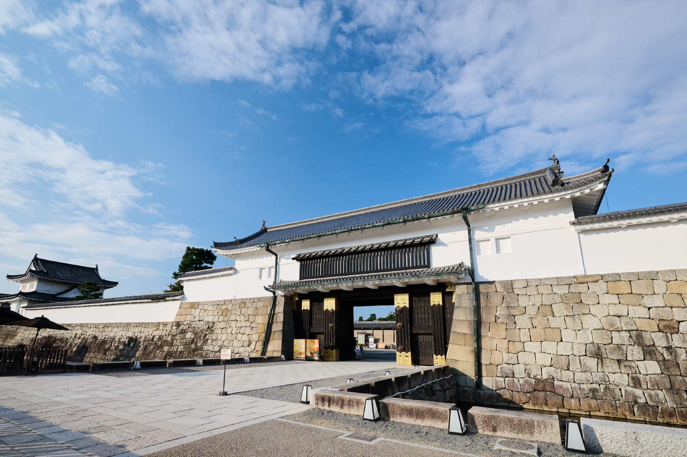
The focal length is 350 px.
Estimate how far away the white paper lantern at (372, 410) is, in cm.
588.7
